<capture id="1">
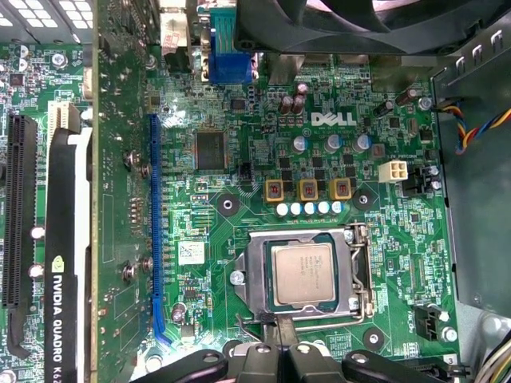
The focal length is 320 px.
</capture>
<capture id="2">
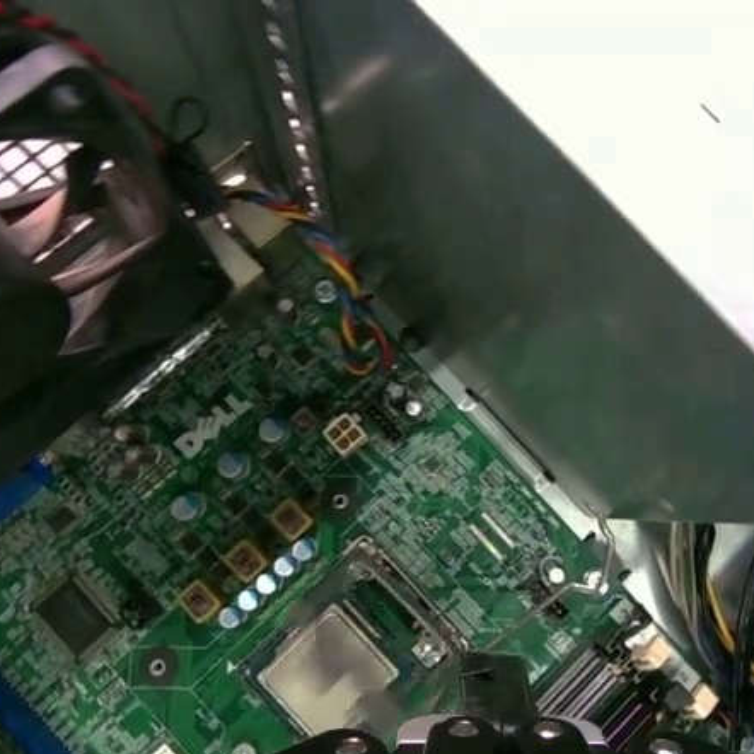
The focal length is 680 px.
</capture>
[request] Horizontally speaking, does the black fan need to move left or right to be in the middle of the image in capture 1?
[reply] left
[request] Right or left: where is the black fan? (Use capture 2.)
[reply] left
